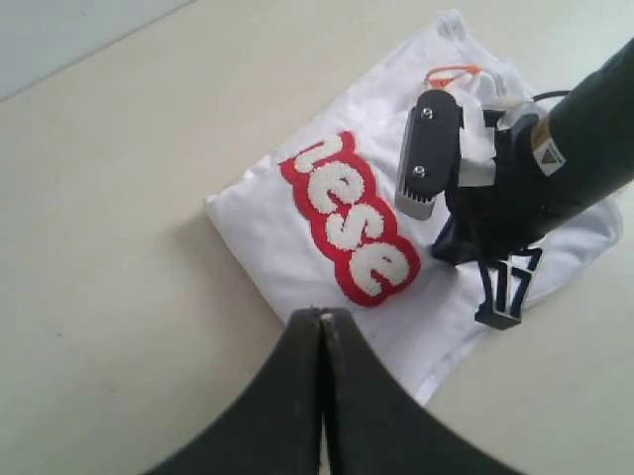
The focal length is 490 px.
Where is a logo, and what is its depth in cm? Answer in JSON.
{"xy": [335, 195], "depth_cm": 39.9}
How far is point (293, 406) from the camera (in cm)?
7.5
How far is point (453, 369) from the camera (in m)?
0.38
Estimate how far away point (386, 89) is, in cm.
46.9
